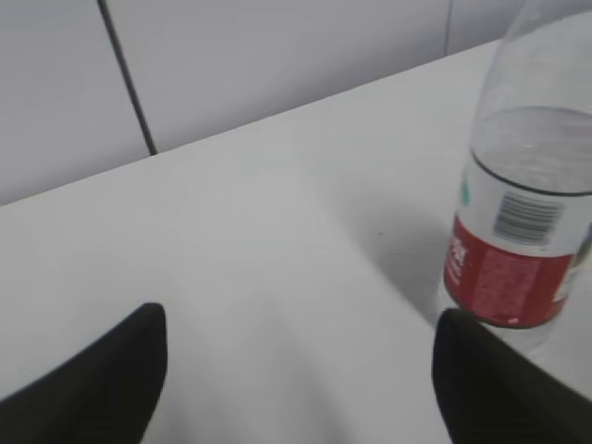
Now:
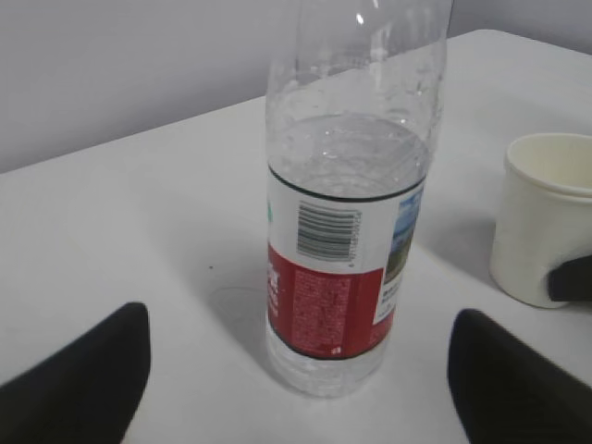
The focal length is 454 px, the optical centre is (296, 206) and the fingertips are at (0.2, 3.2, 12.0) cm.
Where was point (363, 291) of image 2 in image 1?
[549, 273]
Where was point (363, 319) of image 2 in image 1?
[543, 297]
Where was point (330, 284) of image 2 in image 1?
[519, 264]
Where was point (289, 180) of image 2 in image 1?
[496, 172]
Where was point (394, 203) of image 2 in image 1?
out of view
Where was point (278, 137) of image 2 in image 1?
[488, 129]
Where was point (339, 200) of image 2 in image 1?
[544, 193]
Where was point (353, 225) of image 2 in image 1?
[554, 215]
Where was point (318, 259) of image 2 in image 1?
[512, 242]
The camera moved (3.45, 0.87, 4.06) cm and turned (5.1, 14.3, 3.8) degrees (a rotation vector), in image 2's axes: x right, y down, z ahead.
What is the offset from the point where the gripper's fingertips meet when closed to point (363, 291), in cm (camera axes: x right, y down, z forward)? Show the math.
Match in image 1: (549, 273)
Lens distortion: small
Without the rotation = (549, 273) rotated by (-5.1, -14.3, -3.8) degrees = (423, 294)
Parallax in x = 423 - 363 = 60 px
Pixels from centre = 423 - 296 = 127 px
Depth = (focal length * move right - pixels from centre * move ahead) / parallax = (454 * 3.45 - 127 * 4.06) / 60 = (1566.3 - 515.62) / 60 = 1050.68 / 60 = 17.5 cm
Right of the camera = (x - centre x) * depth / focal length = (363 - 296) * 17.5 / 454 = 2.6 cm
Down from the camera = (y - centre y) * depth / focal length = (291 - 206) * 17.5 / 454 = 3.3 cm
Offset = (right, down, depth) - fingertips = (2.6, 3.3, 17.5) - (0.2, 3.2, 12.0) = (2.4, 0.1, 5.5) cm
Between the fingers? no
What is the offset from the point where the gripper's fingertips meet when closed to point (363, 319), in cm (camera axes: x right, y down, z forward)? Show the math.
Match in image 1: (543, 297)
Lens distortion: small
Without the rotation = (543, 297) rotated by (-5.1, -14.3, -3.8) degrees = (421, 317)
Parallax in x = 421 - 363 = 58 px
Pixels from centre = 421 - 296 = 125 px
Depth = (focal length * move right - pixels from centre * move ahead) / parallax = (454 * 3.45 - 125 * 4.06) / 58 = (1566.3 - 507.5) / 58 = 1058.8 / 58 = 18.3 cm
Right of the camera = (x - centre x) * depth / focal length = (363 - 296) * 18.3 / 454 = 2.7 cm
Down from the camera = (y - centre y) * depth / focal length = (319 - 206) * 18.3 / 454 = 4.6 cm
Offset = (right, down, depth) - fingertips = (2.7, 4.6, 18.3) - (0.2, 3.2, 12.0) = (2.5, 1.4, 6.3) cm
Between the fingers? no
